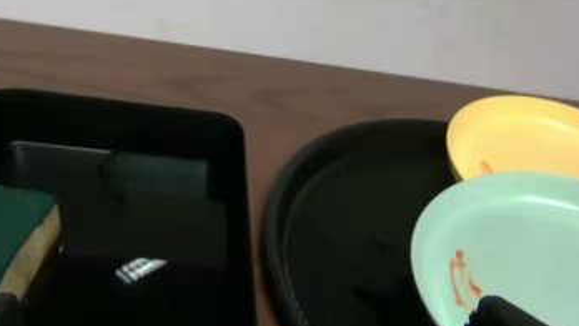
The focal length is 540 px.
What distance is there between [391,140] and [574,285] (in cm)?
18.1

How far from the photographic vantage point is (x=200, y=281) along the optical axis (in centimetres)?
32.6

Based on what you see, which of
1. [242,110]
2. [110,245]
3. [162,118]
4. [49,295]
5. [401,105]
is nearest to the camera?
[49,295]

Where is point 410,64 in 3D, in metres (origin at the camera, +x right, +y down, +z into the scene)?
(0.142, -0.118, 0.651)

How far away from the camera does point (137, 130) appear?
406mm

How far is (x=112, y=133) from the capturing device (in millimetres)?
405

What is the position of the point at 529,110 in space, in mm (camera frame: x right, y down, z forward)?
(223, -49, 519)

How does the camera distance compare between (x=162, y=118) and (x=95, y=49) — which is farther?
(x=95, y=49)

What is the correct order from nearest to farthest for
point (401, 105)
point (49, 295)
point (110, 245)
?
1. point (49, 295)
2. point (110, 245)
3. point (401, 105)

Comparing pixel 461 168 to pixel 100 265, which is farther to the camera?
pixel 461 168

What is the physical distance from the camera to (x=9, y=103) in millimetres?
381

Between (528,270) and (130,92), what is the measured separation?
1.166 ft

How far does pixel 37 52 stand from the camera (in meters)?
0.53

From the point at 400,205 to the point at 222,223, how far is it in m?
0.14

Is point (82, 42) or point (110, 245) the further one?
point (82, 42)

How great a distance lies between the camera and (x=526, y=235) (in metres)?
0.39

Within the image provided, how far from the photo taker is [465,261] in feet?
1.19

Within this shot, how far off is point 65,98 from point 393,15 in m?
0.38

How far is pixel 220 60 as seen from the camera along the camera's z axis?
0.59m

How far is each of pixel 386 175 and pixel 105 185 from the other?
221 millimetres

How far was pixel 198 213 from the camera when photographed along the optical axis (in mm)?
375

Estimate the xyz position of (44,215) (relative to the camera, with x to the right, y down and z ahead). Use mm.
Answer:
(-140, 30, 299)

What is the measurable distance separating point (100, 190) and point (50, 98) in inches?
3.17
